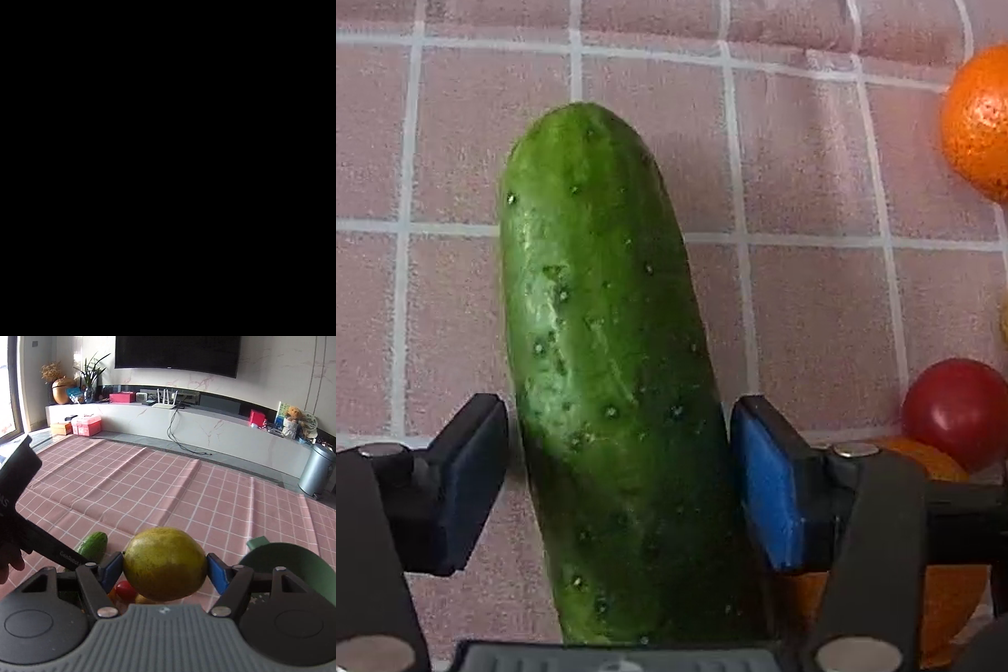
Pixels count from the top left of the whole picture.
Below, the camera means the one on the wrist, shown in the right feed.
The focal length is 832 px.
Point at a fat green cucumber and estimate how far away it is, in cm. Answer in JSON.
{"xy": [615, 368], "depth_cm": 13.5}
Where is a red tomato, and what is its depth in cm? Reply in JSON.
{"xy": [959, 429], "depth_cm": 16.2}
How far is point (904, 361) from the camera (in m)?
0.19
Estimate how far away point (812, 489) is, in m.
0.11
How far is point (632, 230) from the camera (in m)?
0.15
